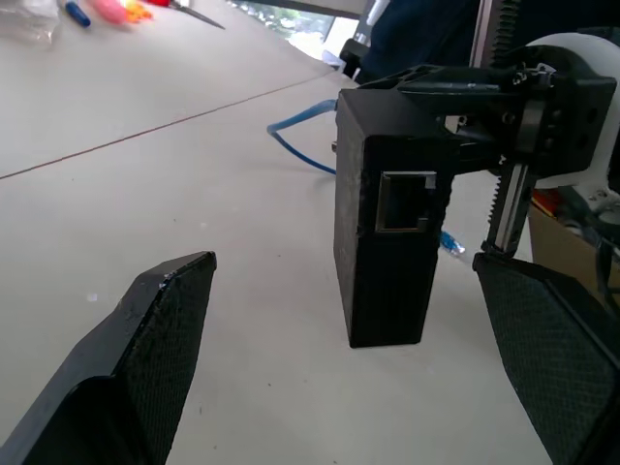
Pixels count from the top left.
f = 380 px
Length of the straight line joining pixel (52, 190) and pixel (274, 85) (metres)? Number only. 0.341
Quick check: how far is pixel (287, 170) from pixel (393, 294) (metres)? Number only. 0.284
Is the distance from the camera to pixel (274, 85) greater than the distance to pixel (52, 190)? Yes or no? yes
